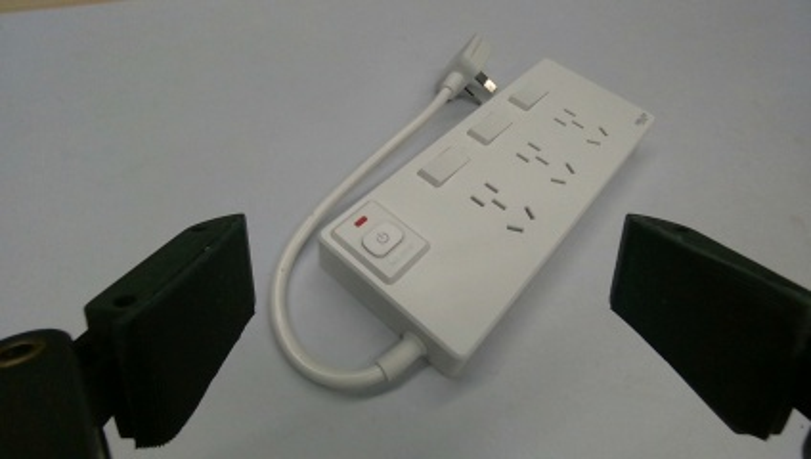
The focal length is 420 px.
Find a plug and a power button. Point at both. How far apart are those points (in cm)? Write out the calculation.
Plug: at (465, 77), depth ≈ 27.1 cm
Power button: at (381, 240), depth ≈ 18.9 cm
Offset in the image plane ≈ 11.6 cm
Depth offset = 27.1 − 18.9 = 8.2 cm
Distance = √(offset in the image plane² + depth offset²) = √(11.6² + 8.2²) = 14.2 cm
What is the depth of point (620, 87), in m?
0.318
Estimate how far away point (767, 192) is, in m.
0.270
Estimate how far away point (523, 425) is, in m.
0.176
